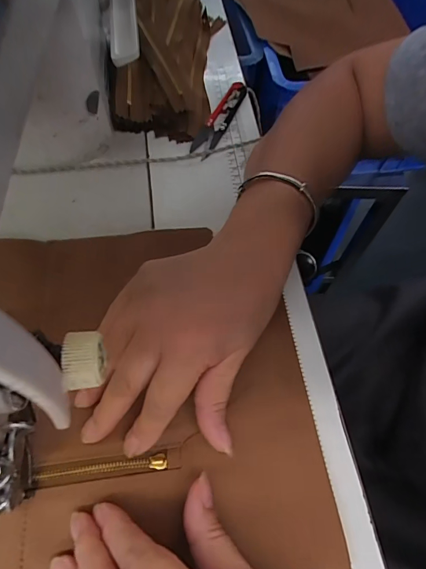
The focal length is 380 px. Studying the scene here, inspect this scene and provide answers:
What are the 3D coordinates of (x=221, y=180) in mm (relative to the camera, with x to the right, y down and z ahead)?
(8, -96, 350)

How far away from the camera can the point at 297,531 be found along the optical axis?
0.213 m

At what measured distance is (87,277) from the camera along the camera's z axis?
11.94 inches

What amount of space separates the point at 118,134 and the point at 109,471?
294 mm

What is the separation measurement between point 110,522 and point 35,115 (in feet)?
0.935

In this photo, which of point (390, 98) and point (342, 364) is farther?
point (342, 364)

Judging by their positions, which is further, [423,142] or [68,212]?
[68,212]

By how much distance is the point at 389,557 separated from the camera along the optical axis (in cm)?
32.4

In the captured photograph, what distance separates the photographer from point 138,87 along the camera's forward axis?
0.359 meters

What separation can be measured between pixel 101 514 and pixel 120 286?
163 mm

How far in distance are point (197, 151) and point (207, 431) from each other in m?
0.248

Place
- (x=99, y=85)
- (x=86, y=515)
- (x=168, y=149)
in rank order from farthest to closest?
(x=168, y=149) > (x=99, y=85) > (x=86, y=515)

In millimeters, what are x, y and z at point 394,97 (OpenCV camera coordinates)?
(136, -140, 283)

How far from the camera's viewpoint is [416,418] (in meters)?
0.385

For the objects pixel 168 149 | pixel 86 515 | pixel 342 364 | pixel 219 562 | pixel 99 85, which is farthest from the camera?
pixel 342 364

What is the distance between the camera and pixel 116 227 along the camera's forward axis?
31.7cm

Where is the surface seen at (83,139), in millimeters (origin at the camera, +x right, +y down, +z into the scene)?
(-112, -125, 326)

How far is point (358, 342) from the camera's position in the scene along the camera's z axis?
0.435 m

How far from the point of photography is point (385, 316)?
43.7cm

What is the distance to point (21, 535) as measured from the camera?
0.691 feet

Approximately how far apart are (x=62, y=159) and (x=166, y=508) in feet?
0.942

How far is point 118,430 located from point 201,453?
0.053 meters

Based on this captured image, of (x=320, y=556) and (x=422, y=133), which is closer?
(x=320, y=556)
